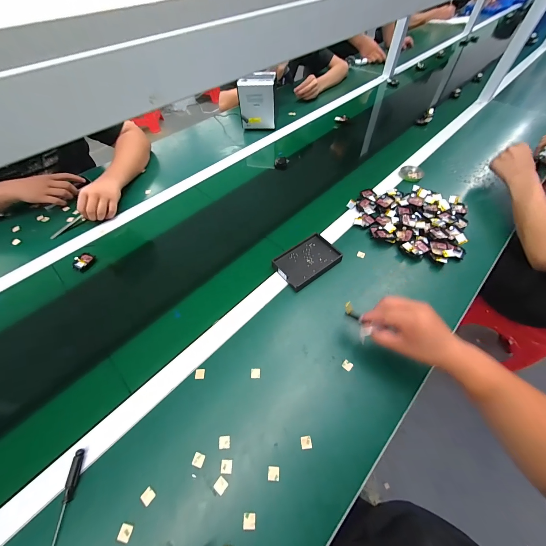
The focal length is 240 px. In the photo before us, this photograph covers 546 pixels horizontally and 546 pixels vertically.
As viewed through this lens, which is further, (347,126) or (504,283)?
(347,126)

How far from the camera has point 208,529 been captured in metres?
0.316

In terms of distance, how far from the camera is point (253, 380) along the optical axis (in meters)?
0.415

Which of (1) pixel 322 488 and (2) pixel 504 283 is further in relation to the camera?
(2) pixel 504 283

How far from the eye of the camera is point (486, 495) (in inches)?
28.25

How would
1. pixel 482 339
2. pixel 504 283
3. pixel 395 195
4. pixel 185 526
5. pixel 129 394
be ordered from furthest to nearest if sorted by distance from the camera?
1. pixel 482 339
2. pixel 504 283
3. pixel 395 195
4. pixel 129 394
5. pixel 185 526

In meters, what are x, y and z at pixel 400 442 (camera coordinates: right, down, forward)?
(0.492, 0.654, 0.928)

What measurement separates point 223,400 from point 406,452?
0.900 m

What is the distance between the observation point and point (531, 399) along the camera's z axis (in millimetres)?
303

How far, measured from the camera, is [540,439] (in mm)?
303

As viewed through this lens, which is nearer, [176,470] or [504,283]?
[176,470]

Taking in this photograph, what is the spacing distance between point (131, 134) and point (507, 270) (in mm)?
1229

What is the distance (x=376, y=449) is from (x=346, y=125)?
1584mm

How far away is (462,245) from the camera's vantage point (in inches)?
22.09

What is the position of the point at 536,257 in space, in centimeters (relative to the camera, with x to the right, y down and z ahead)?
(56.8, -3.3, 51.8)

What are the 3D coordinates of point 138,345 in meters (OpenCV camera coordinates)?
(-0.256, 0.138, 0.457)

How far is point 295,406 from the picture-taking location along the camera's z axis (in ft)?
1.288

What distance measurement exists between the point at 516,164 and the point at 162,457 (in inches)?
38.39

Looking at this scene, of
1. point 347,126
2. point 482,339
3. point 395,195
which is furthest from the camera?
point 347,126

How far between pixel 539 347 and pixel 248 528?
104.6 cm

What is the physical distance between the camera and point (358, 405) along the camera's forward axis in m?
0.392

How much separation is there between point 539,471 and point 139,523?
52.6 cm

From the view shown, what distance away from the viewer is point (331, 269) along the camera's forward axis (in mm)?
541
